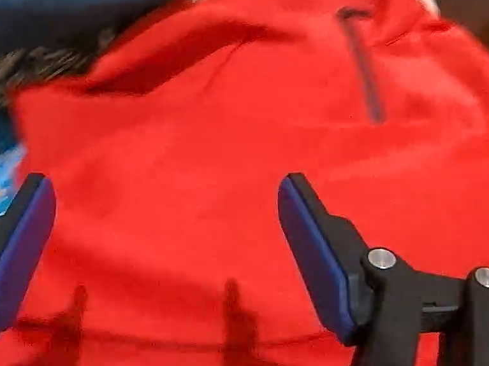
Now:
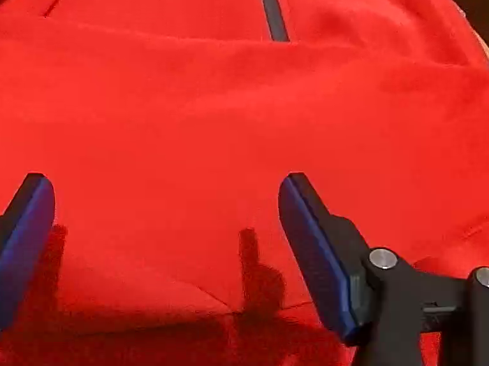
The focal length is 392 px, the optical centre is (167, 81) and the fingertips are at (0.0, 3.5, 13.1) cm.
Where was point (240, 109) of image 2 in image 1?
[341, 180]
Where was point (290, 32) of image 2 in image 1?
[384, 115]
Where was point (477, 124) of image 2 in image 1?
out of view
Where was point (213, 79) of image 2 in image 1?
[322, 155]
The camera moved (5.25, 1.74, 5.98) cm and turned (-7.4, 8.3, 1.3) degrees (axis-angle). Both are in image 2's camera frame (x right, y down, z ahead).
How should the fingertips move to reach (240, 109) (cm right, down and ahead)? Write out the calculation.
Same point in image 1: (341, 180)
Lens distortion: too large to triangulate
Depth by eye: about 19.5 cm
Right of the camera = (x - centre x) * depth / focal length = (240 - 167) * 19.5 / 392 = 3.6 cm
Down from the camera = (y - centre y) * depth / focal length = (109 - 81) * 19.5 / 392 = 1.4 cm
From the fingertips = (right, down, depth) - fingertips = (3.6, 1.4, 19.5) - (0.0, 3.5, 13.1) = (3.6, -2.1, 6.4) cm
Is that point where the fingertips would close? no
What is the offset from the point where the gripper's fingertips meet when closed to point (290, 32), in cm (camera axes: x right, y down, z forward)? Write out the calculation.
Same point in image 1: (384, 115)
Lens distortion: too large to triangulate
Depth by eye: about 23.7 cm
Right of the camera: about 7.7 cm
Down from the camera: about -3.1 cm
From the fingertips = (right, down, depth) - fingertips = (7.7, -3.1, 23.7) - (0.0, 3.5, 13.1) = (7.7, -6.6, 10.6) cm
Is that point where the fingertips would close? no
